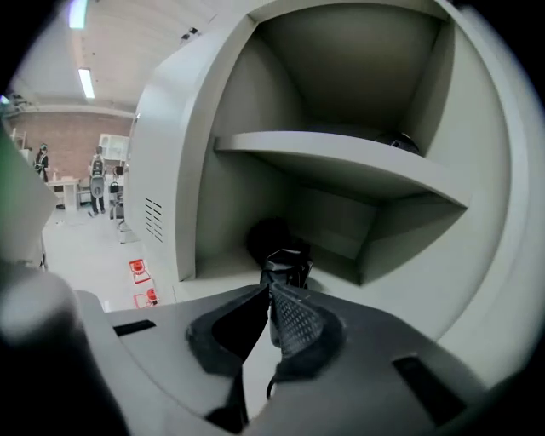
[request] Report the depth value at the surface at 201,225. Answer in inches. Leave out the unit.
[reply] 7
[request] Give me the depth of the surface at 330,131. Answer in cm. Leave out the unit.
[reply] 37
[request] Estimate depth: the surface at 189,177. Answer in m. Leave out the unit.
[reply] 0.12
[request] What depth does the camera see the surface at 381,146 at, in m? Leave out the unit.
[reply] 0.07
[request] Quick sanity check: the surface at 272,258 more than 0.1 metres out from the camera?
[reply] Yes
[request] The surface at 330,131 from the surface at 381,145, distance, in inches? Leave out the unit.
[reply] 16
